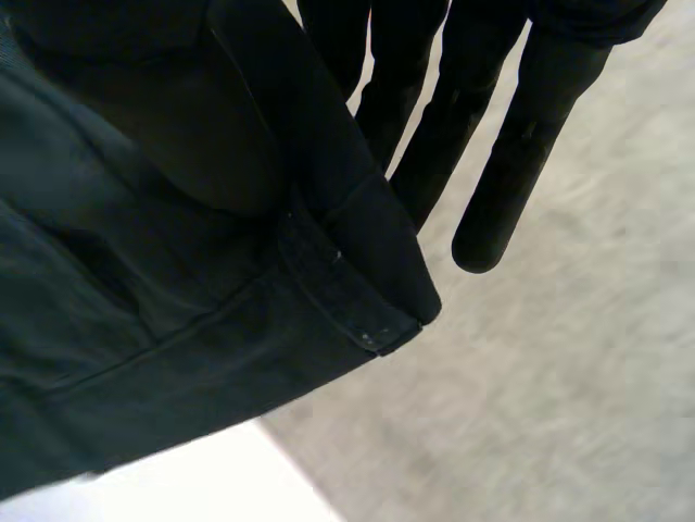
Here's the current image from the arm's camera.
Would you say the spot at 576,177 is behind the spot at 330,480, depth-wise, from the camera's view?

no

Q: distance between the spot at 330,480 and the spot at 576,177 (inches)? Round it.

23

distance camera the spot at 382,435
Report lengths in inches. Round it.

25

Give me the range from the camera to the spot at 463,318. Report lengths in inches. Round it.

24

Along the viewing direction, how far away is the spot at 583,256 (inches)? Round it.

22

